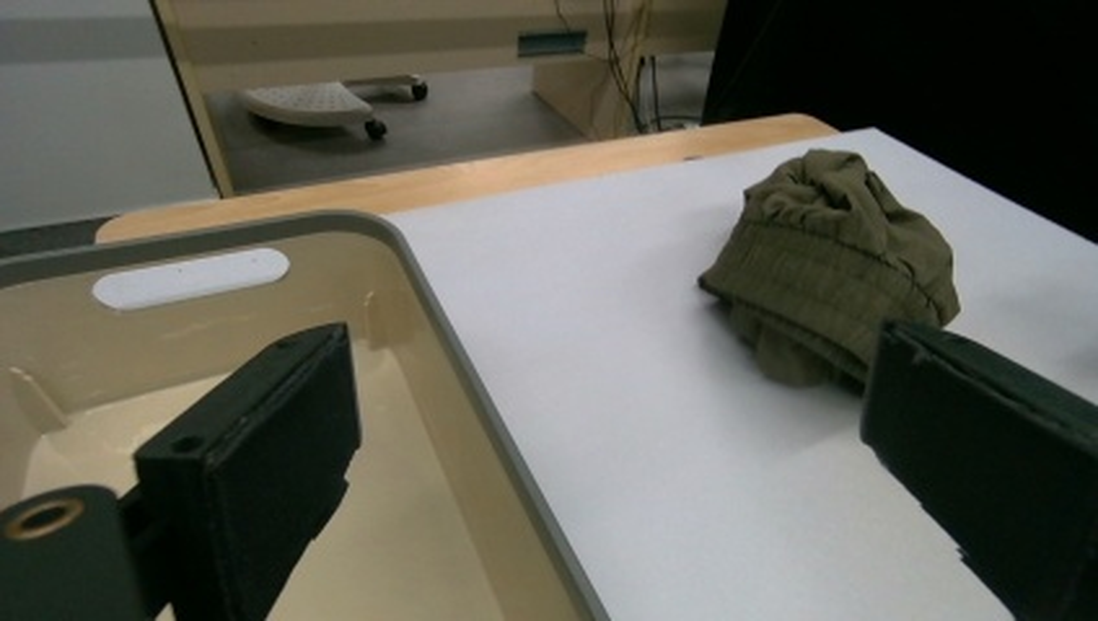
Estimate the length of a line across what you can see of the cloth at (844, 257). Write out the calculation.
Physical span ≈ 13.2 cm
Endpoints: (740, 337), (909, 209)
Span in the image = √((909 − 740)² + (337 − 209)²) = 212 px
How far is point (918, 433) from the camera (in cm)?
8.1
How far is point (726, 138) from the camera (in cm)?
66.9
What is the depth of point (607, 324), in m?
0.382
